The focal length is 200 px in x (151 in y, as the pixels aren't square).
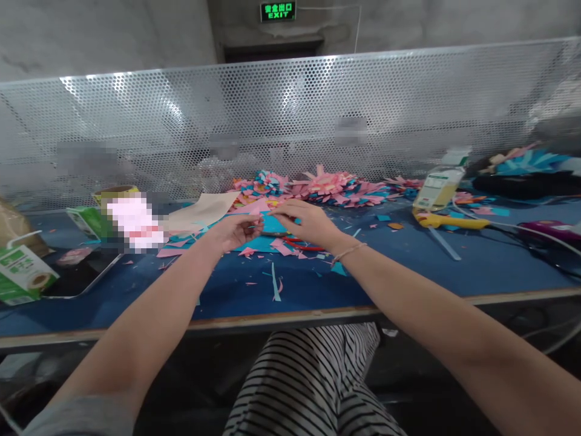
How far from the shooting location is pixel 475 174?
906mm

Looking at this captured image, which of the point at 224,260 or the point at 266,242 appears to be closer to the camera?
the point at 224,260

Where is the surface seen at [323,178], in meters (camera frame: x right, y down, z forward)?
(0.095, -0.157, 0.633)

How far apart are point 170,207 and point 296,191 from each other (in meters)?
0.47

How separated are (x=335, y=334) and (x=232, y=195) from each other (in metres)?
0.54

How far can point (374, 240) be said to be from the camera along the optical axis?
1.479 feet

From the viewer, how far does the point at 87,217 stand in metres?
0.39

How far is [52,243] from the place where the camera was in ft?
1.38

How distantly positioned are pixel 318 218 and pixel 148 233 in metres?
0.37

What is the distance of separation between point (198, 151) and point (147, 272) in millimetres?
1091

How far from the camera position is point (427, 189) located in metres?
0.59

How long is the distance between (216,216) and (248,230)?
25.1 centimetres

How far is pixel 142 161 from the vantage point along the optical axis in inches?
39.06

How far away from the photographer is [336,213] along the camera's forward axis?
1.925ft

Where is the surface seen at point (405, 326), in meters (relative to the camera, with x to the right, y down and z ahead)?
(0.132, 0.170, 0.263)

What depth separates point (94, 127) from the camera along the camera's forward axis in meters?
0.99

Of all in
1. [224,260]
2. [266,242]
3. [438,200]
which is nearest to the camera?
[224,260]

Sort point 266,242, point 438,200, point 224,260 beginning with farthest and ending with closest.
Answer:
point 438,200 → point 266,242 → point 224,260

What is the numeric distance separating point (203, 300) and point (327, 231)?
22.9 cm

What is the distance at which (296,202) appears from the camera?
31.2 cm

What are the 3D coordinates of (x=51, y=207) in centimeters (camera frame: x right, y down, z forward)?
(-91.4, -5.8, 58.3)
